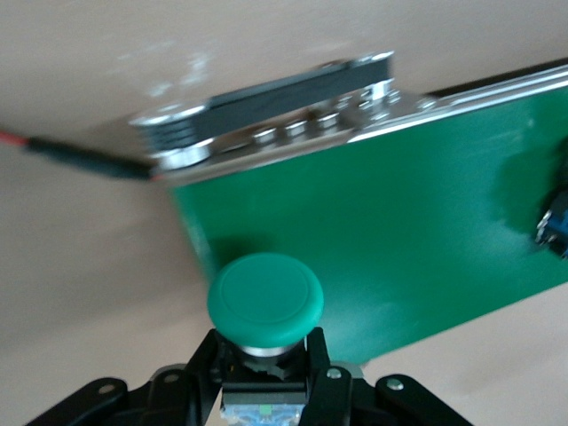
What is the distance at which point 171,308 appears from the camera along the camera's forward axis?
0.246m

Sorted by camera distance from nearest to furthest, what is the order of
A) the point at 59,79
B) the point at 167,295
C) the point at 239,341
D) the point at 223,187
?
the point at 239,341
the point at 223,187
the point at 59,79
the point at 167,295

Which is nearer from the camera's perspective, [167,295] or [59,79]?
[59,79]

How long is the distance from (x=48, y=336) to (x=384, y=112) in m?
0.251

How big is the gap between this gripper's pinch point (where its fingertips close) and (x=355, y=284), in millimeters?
60

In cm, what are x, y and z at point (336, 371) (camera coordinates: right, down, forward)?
(1.7, 5.3, 11.7)

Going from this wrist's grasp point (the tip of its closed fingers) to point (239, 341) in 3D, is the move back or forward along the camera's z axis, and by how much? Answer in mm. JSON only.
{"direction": "back", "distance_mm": 51}

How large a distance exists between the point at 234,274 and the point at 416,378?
346 millimetres

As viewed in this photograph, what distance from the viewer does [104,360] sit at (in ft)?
0.816

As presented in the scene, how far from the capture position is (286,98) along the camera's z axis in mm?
151

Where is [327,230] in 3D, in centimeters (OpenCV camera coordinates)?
(2.0, 0.7, 16.9)

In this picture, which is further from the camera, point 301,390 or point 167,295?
point 167,295

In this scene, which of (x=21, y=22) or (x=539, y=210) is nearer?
(x=21, y=22)

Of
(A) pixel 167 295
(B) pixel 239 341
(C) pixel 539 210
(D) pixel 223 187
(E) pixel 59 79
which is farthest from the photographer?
(A) pixel 167 295

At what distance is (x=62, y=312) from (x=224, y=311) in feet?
0.548

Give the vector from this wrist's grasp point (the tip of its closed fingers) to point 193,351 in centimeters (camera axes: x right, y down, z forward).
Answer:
(-6.4, 4.4, 10.6)

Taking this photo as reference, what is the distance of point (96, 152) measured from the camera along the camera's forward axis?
18.5 cm

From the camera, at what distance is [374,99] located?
0.176 m

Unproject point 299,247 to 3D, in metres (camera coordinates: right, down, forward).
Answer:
(0.006, 0.015, 0.169)

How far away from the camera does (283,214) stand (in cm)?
15.8

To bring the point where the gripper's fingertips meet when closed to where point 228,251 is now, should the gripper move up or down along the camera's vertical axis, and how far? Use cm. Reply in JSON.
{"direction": "up", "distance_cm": 4.6}

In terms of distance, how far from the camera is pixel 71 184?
0.620 ft

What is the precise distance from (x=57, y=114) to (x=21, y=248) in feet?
0.269

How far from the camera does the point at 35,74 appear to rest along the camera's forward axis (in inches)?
6.41

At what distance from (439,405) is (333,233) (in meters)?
0.089

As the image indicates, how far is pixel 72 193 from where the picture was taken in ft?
0.628

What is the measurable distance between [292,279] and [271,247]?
42 millimetres
